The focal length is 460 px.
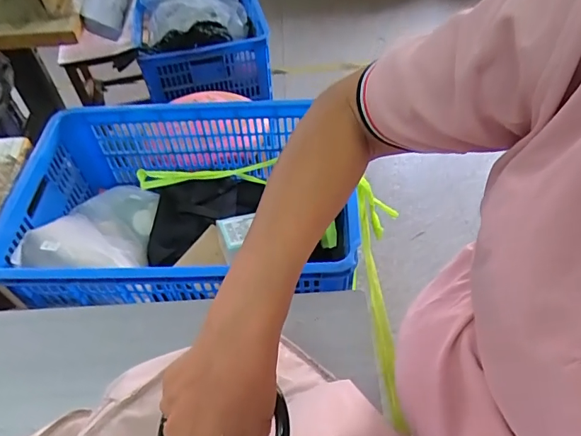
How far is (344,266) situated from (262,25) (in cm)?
99.4

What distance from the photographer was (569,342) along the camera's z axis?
0.243 meters

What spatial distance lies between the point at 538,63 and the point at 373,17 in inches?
96.92

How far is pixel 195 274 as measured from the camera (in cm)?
68.9

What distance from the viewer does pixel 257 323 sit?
0.293m

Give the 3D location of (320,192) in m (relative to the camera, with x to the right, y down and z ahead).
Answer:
(0.024, -0.020, 0.360)

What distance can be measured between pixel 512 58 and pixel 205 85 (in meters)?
1.260

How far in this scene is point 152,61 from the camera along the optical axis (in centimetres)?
131.1

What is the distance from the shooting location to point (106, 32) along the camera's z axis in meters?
1.224

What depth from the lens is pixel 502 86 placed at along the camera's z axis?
0.265m

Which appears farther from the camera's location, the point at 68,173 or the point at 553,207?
the point at 68,173

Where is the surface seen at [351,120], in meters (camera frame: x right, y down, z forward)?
(0.048, -0.076, 0.365)

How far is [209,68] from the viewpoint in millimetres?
1365

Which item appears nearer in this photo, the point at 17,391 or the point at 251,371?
the point at 251,371

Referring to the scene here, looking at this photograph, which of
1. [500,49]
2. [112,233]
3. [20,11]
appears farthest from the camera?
[20,11]

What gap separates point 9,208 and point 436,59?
763mm

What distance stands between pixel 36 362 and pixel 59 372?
0.115 feet

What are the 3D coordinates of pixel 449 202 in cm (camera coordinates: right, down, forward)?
(56.6, -5.6, 164.7)

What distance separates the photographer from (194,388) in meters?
0.290

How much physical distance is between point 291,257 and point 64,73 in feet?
5.015

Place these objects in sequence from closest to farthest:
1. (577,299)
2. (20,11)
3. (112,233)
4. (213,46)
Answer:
(577,299) → (112,233) → (20,11) → (213,46)

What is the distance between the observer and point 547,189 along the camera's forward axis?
241 millimetres
